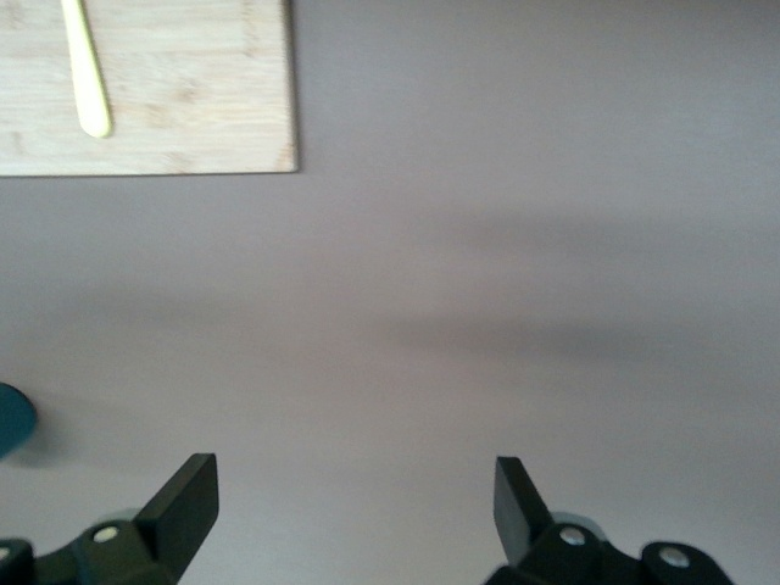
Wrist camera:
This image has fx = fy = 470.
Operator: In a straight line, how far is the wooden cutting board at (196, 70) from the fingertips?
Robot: 35.0 cm
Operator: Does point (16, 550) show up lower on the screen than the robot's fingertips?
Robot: yes
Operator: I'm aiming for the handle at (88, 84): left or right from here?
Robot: left
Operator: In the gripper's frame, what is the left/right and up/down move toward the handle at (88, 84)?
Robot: 23.2 cm left and 20.2 cm up
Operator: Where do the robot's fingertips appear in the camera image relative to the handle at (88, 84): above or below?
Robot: below
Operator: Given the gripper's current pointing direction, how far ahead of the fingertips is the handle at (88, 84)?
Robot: 23.9 cm
